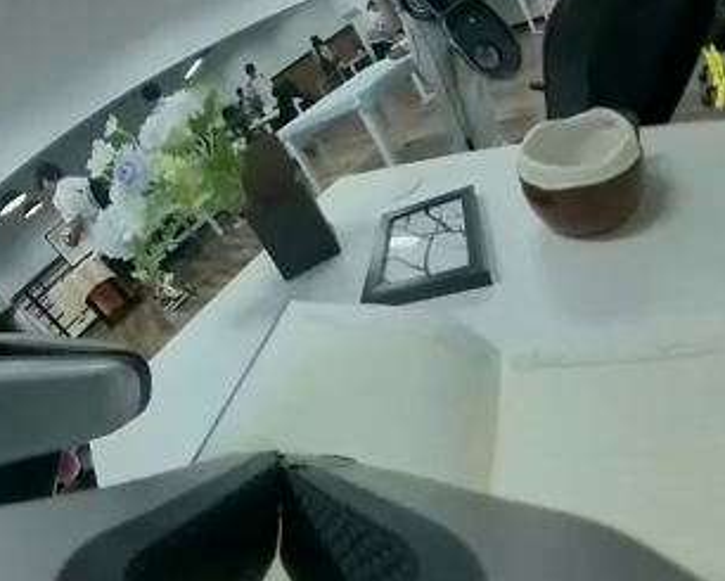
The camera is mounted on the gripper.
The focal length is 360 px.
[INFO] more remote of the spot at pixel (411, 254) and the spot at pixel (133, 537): the spot at pixel (411, 254)
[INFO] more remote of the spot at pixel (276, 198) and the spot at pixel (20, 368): the spot at pixel (276, 198)
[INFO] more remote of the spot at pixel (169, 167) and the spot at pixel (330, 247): the spot at pixel (330, 247)
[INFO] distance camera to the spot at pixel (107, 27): 285.1 centimetres
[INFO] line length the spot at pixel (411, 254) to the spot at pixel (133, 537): 32.0 centimetres
